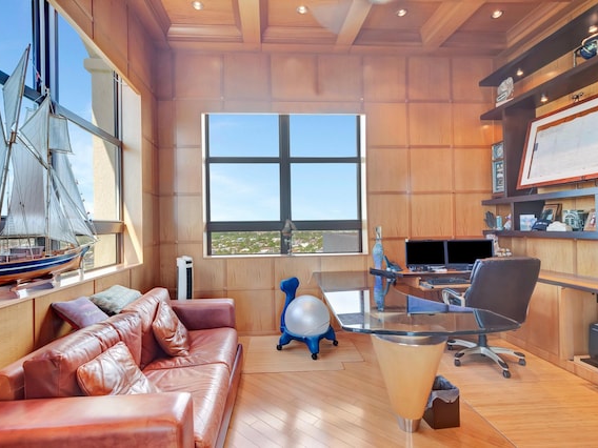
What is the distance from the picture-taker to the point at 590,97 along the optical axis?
3.03 metres

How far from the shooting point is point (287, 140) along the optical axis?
4169 mm

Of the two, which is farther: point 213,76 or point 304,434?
point 213,76

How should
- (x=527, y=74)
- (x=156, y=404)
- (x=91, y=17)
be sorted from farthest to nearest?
(x=527, y=74)
(x=91, y=17)
(x=156, y=404)

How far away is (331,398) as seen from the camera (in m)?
2.41

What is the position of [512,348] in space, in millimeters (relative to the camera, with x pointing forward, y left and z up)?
(3404, -2345, -1378)

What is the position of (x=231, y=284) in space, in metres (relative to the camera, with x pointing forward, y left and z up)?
(3.82, 0.88, -0.78)

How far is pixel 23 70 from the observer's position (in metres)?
1.52

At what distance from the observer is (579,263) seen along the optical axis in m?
3.22

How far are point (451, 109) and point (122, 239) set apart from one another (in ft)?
14.8

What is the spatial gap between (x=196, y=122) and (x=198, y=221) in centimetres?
129

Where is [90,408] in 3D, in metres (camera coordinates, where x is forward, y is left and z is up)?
(1.18, 0.85, -0.75)

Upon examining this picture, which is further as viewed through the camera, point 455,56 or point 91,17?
point 455,56

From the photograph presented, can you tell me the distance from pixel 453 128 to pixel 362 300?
315 cm

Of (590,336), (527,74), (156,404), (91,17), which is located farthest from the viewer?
(527,74)

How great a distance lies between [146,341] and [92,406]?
3.32ft

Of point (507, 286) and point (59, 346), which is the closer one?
point (59, 346)

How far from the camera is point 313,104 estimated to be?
157 inches

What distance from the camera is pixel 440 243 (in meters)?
3.76

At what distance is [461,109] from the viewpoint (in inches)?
166

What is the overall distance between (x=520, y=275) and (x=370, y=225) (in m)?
1.72

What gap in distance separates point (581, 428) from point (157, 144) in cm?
476

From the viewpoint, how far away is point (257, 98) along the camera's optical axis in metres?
3.92
